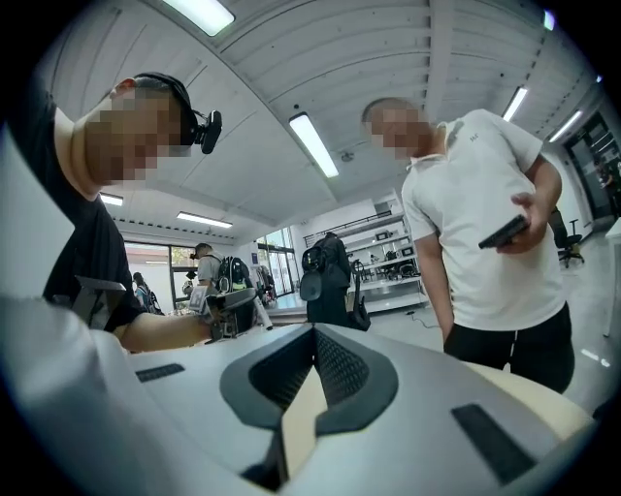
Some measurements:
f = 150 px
How far back from the lens is pixel (x=310, y=167)?
A: 90 cm B: 134 cm C: 299 cm D: 201 cm

D: 201 cm

So which is further, pixel (x=412, y=271) or pixel (x=287, y=197)?
A: pixel (x=287, y=197) B: pixel (x=412, y=271)

A: pixel (x=287, y=197)

Distance of pixel (x=336, y=131) from camera < 80 cm?
A: No B: Yes

A: No

What is the depth value of pixel (x=186, y=224)?
A: 289 cm B: 462 cm

A: 289 cm

From pixel (x=412, y=271), how far is pixel (x=287, y=197)?
A: 194 cm B: 296 cm

B: 296 cm

